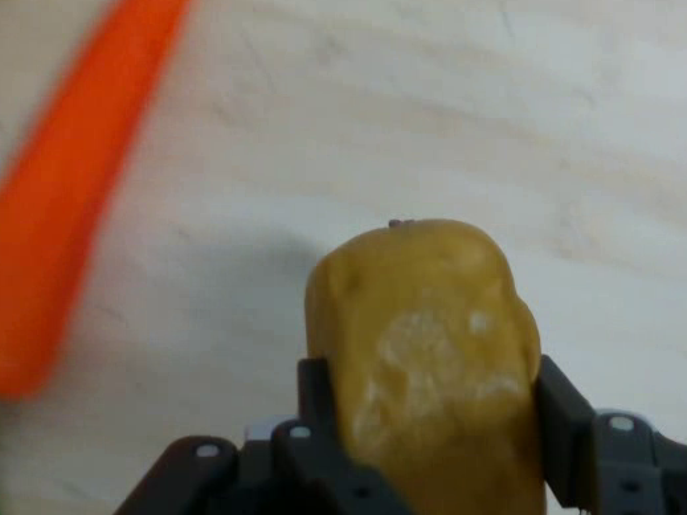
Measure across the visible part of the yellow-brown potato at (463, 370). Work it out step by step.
Actual span ~ 4.6 cm
Opposite edges: (331, 375), (539, 368)
Span in pixels = sqrt((539 - 331)**2 + (375 - 368)**2) = 208 px
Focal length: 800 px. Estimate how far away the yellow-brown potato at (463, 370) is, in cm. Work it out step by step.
Distance = focal length * actual span / span in pixels = 800 * 4.6 / 208 = 17.7 cm
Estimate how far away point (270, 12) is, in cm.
31.0
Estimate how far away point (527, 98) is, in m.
0.315
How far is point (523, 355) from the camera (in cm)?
17.3
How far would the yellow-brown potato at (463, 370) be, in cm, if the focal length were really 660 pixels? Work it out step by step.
Distance = focal length * actual span / span in pixels = 660 * 4.6 / 208 = 14.6 cm
